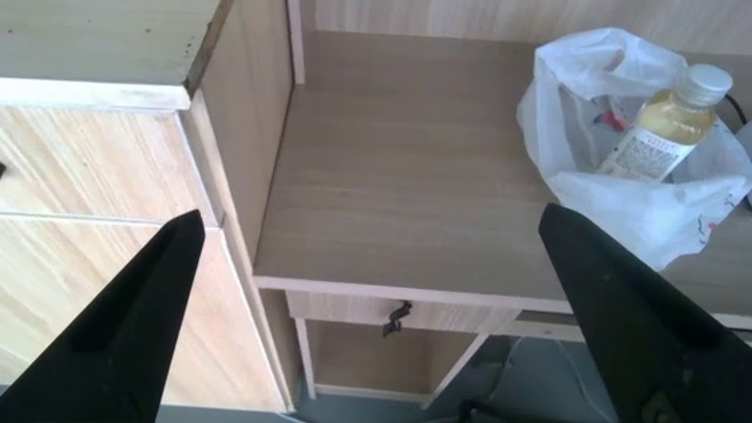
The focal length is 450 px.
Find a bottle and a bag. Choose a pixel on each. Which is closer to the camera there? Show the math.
Bottle: pixel (675, 119), depth: about 43.5 cm
Bag: pixel (601, 70), depth: about 59.0 cm
Compare the depths: 43.5 < 59.0
Answer: bottle
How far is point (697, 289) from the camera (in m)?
0.49
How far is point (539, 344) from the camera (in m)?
1.19
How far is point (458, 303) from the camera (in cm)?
49.8
